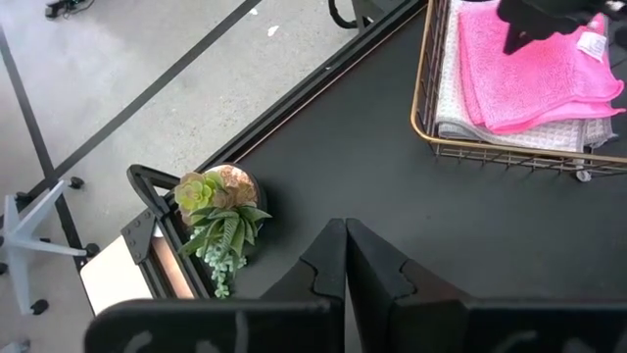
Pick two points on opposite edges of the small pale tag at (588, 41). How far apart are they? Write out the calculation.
Actual size ≈ 2.5 cm
Opposite edges: (581, 37), (603, 49)
Apparent size = sqrt((603 - 581)^2 + (49 - 37)^2) = 25 px
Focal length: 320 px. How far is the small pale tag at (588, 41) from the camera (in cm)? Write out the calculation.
Distance from the camera = focal length * actual size / apparent size = 320 * 2.5 / 25 = 32.0 cm
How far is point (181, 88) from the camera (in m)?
1.582
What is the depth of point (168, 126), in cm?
155.0
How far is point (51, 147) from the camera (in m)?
1.795
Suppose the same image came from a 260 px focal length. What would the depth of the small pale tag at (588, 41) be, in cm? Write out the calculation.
Distance from the camera = focal length * actual size / apparent size = 260 * 2.5 / 25 = 26.0 cm
